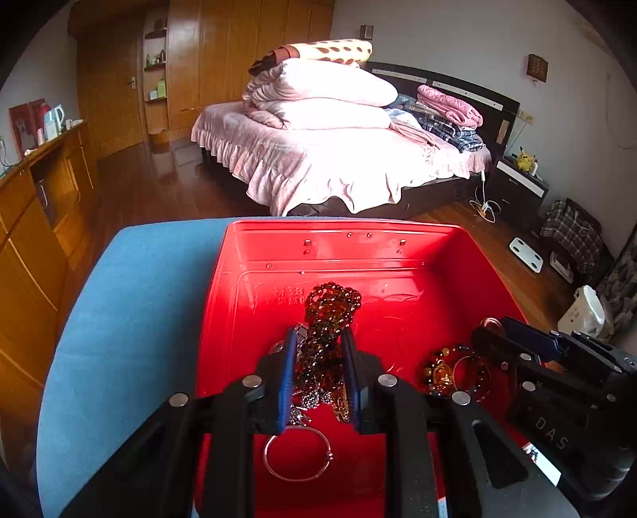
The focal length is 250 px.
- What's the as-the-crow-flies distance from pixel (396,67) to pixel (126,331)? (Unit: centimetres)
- It comes to 312.7 cm.
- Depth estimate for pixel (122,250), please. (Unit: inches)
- About 10.2 in.
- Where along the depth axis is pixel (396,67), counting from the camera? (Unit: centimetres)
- I'd estimate 194.1 cm.
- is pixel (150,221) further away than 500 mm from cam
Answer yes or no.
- yes
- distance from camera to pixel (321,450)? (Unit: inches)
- 5.5 in, roughly.
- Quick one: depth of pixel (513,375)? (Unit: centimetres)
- Roughly 8.8 cm.
